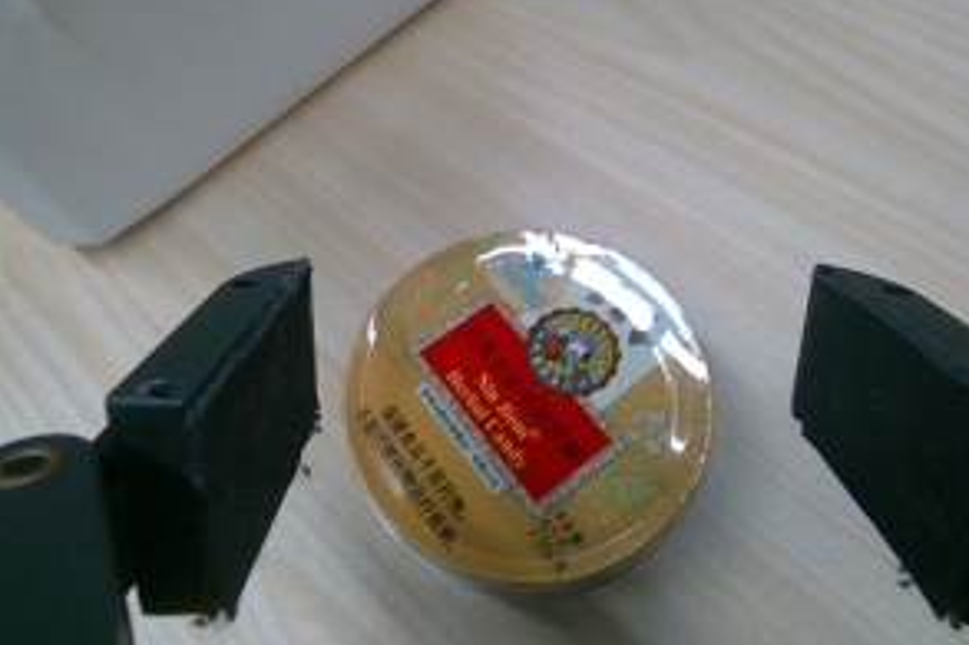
(1) I'm curious how wide the round gold candy tin at 527,395 is.
Solution: 6.6 cm, roughly.
(2) Give the depth of the round gold candy tin at 527,395 relative to the camera.
Solution: 13.4 cm or so.
